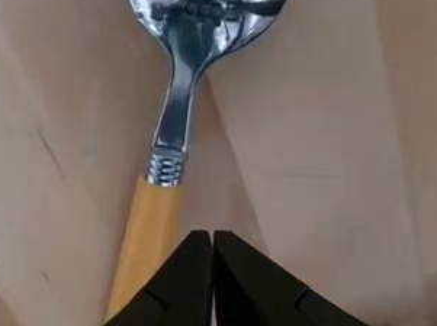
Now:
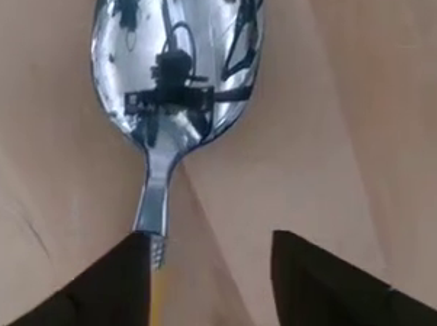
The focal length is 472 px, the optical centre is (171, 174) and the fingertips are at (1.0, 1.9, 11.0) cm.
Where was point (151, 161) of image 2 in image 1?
[176, 66]
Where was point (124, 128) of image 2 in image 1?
[151, 30]
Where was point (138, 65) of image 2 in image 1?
out of view
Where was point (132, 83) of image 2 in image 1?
out of view
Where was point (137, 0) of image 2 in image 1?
out of view
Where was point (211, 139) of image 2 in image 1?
[238, 48]
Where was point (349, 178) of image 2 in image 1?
[377, 100]
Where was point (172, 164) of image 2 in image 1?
[196, 71]
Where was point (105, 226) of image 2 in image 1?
[123, 142]
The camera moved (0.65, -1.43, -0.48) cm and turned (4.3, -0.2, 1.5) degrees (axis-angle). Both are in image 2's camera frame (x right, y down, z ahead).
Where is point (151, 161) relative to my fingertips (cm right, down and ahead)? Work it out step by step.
In image 1: (176, 66)
Lens distortion: small
With the camera's turn undone = (176, 66) rotated by (-4.3, 0.2, -1.5) degrees = (175, 103)
Parallax in y = 103 − 161 = -58 px
Pixels from centre = 103 − 174 = -71 px
Depth = (focal length × move down − pixels from centre × move ahead) ÷ parallax = (472 × (-1.43) − (-71) × (-0.48)) ÷ (-58) = (-674.96 − 34.08) ÷ (-58) = -709.04 ÷ (-58) = 12.2 cm
Right of the camera = (x − centre x) × depth ÷ focal length = (151 − 171) × 12.2 ÷ 472 = -0.5 cm
Down from the camera = (y − centre y) × depth ÷ focal length = (161 − 174) × 12.2 ÷ 472 = -0.3 cm
From the fingertips = (right, down, depth) − fingertips = (-0.5, -0.3, 12.2) − (1.0, 1.9, 11.0) = (-1.5, -2.2, 1.2) cm
Would the fingertips close on that exact spot? no
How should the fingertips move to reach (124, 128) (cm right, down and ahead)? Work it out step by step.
In image 1: (151, 30)
Lens distortion: small
With the camera's turn undone = (151, 30) rotated by (-4.3, 0.2, -1.5) degrees = (150, 68)
Parallax in y = 68 − 128 = -60 px
Pixels from centre = 68 − 174 = -106 px
Depth = (focal length × move down − pixels from centre × move ahead) ÷ parallax = (472 × (-1.43) − (-106) × (-0.48)) ÷ (-60) = (-674.96 − 50.88) ÷ (-60) = -725.84 ÷ (-60) = 12.1 cm
Right of the camera = (x − centre x) × depth ÷ focal length = (124 − 171) × 12.1 ÷ 472 = -1.2 cm
Down from the camera = (y − centre y) × depth ÷ focal length = (128 − 174) × 12.1 ÷ 472 = -1.2 cm
From the fingertips = (right, down, depth) − fingertips = (-1.2, -1.2, 12.1) − (1.0, 1.9, 11.0) = (-2.2, -3.1, 1.1) cm
Would the fingertips close on that exact spot? no
